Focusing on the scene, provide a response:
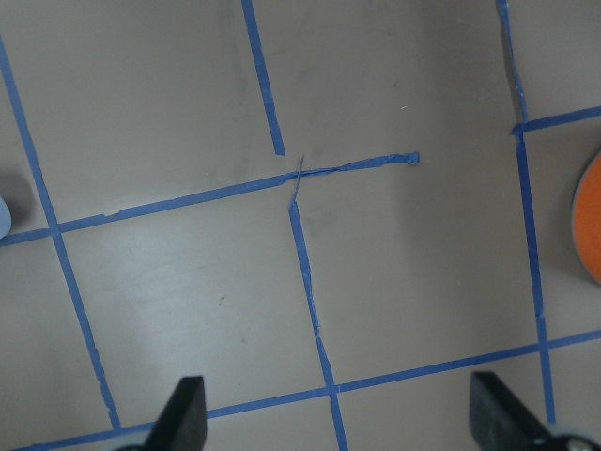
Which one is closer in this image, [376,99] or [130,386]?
[376,99]

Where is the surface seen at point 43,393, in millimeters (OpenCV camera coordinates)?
(-284, 183, 478)

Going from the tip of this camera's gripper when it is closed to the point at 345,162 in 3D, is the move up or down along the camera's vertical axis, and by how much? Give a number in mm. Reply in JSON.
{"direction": "up", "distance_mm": 123}

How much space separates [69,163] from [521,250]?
469mm

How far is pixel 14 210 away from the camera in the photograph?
442mm

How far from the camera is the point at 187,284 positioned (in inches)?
18.00

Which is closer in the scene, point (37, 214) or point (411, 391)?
point (37, 214)

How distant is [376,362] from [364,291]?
0.082 m

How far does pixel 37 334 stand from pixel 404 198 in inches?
16.32

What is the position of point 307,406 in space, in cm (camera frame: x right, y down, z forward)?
(0.6, 19.9, 48.4)

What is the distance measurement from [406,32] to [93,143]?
0.322 metres

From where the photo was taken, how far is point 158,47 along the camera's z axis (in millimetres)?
415

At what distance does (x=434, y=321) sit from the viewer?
468mm

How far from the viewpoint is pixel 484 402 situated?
0.133 metres

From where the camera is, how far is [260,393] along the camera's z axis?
1.576ft

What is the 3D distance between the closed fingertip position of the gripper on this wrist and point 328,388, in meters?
0.342

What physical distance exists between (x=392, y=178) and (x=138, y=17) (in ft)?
0.947

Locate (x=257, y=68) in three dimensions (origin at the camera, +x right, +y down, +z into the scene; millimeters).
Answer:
(-42, -153, 419)

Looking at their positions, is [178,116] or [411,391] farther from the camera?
[411,391]

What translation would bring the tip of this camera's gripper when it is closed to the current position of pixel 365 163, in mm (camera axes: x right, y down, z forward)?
(52, -122, 276)

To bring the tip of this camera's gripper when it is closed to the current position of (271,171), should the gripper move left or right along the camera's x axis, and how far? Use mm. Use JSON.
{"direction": "left", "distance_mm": 42}

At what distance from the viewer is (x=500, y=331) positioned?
0.470 m

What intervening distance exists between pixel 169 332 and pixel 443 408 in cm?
31.4

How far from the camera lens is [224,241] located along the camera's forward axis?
0.450 metres

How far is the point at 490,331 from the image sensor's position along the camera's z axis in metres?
0.470
